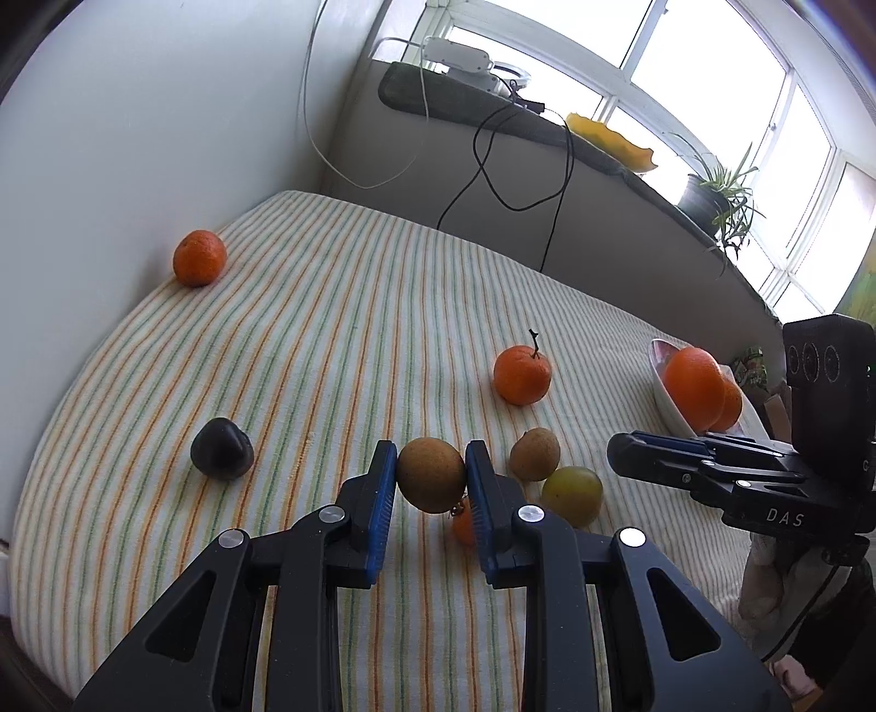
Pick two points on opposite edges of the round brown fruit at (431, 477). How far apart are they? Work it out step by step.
Real size ≈ 2.7 cm
Edges: (431, 437), (431, 514)
Size in the image = 514 − 437 = 77 px
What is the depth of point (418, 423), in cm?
16.5
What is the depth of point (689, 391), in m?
0.221
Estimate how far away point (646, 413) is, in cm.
25.5
